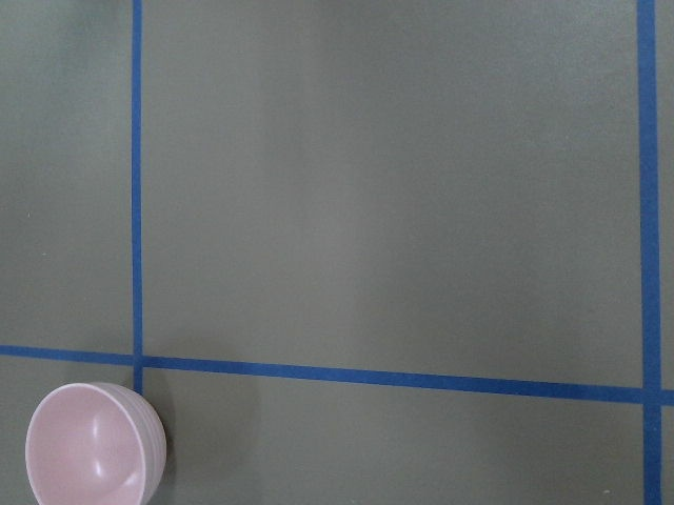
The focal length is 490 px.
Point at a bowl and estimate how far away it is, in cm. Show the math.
Location: (95, 439)
Endpoints: (25, 443), (165, 443)
Size in pixels = 165 - 25 = 140 px
Actual size ≈ 11.9 cm
Depth = focal length × actual size / size in pixels = 490 × 11.9 / 140 = 41.6 cm
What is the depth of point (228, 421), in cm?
39.9
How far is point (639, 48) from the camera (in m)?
0.309
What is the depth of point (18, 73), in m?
0.483
